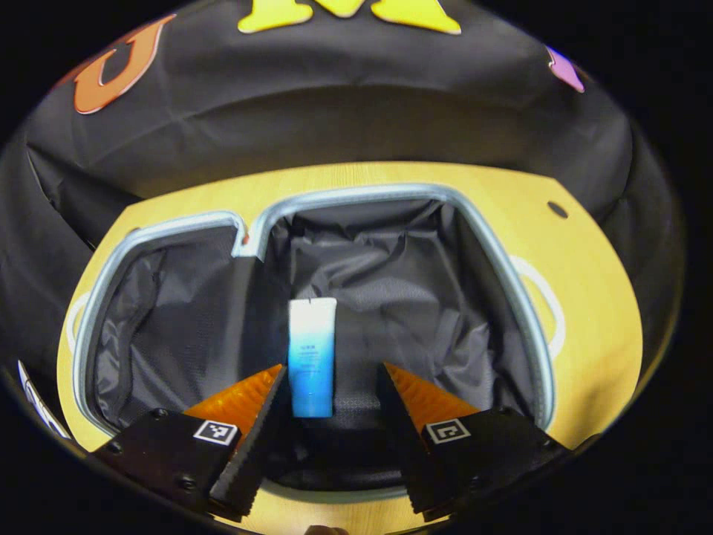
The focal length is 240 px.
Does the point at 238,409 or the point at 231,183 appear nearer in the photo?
the point at 238,409

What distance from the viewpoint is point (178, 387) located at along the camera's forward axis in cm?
12.7

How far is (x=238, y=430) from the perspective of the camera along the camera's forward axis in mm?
56

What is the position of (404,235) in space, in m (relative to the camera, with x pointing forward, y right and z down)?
(0.250, 0.052, -0.039)

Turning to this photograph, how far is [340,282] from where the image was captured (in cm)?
21.9

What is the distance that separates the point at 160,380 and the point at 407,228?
302mm

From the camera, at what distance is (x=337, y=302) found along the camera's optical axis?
204 millimetres

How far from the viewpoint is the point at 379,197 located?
224 millimetres

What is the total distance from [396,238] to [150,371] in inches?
11.53

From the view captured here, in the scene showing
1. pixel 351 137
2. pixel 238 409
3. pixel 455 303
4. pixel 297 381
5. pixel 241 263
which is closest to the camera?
pixel 238 409

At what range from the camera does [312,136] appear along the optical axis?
0.32 metres

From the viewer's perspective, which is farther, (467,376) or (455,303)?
(455,303)

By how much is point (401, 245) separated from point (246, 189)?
27.9 cm

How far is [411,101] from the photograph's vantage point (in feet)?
0.87

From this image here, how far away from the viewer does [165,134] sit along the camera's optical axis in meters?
0.24

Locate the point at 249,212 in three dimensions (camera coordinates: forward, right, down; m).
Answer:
(0.307, -0.153, -0.091)

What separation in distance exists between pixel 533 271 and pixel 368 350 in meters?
0.23

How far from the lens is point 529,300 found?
14.0cm

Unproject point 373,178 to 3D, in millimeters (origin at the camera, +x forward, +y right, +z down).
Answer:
(342, 29, -156)

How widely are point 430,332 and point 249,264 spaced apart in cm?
16.2

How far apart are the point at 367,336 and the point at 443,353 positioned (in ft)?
0.22

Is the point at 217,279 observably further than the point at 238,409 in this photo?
Yes

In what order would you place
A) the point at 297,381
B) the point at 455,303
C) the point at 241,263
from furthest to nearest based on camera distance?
the point at 455,303
the point at 241,263
the point at 297,381
